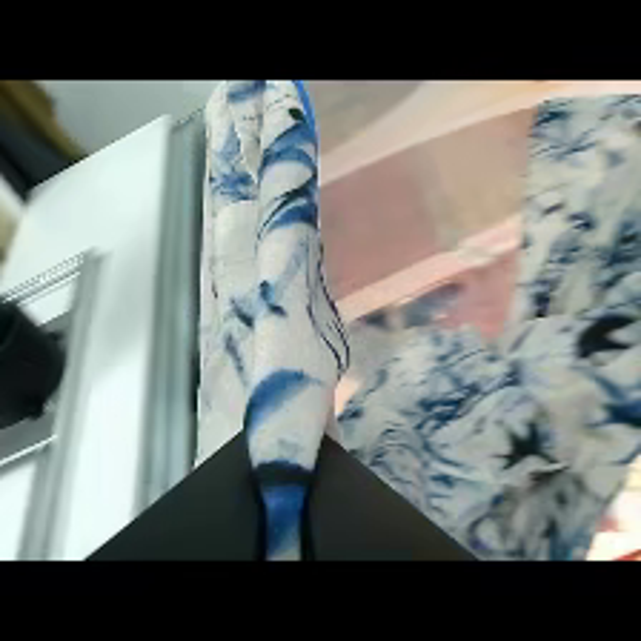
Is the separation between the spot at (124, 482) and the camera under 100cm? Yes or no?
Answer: yes
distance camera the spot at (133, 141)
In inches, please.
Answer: 41.7
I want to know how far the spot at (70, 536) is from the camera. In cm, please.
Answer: 54.5
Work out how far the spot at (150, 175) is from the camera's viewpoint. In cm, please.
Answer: 93.7
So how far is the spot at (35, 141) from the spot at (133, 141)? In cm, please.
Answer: 21.3
